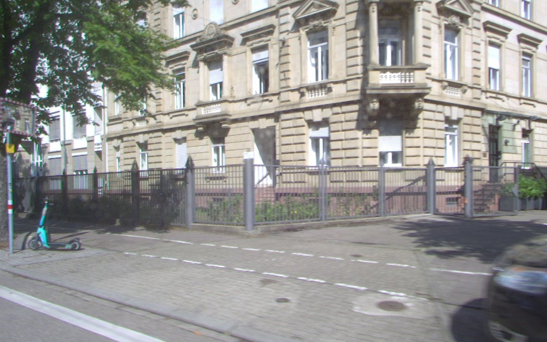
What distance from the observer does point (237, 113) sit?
18.6 meters

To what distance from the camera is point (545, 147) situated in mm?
18716

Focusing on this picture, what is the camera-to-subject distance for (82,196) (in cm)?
1615

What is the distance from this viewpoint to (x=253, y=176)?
10.4 meters

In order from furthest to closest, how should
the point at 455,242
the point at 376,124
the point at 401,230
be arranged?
the point at 376,124 > the point at 401,230 > the point at 455,242

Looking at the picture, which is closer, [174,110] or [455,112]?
[455,112]

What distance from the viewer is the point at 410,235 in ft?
29.7

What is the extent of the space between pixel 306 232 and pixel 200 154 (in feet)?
37.1

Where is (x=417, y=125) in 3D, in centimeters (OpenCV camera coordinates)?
(584, -177, 1421)

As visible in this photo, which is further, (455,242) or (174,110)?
(174,110)

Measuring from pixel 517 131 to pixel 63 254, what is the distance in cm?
1983

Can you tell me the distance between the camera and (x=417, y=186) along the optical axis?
13.9m

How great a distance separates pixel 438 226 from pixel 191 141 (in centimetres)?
1423

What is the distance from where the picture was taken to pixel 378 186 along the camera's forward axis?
12897 millimetres

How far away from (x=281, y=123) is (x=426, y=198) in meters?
7.19

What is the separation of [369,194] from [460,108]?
221 inches

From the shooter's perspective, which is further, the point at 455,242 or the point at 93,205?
the point at 93,205

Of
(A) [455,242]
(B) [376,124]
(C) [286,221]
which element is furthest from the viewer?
(B) [376,124]

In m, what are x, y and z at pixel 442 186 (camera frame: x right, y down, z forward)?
(7.12, 0.61, 14.60)

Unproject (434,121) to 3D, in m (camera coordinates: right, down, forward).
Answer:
(6.72, -2.00, 14.59)

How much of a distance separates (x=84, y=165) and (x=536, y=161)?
96.8 ft

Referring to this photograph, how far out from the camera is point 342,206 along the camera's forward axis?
12.4 m

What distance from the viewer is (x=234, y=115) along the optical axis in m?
18.5
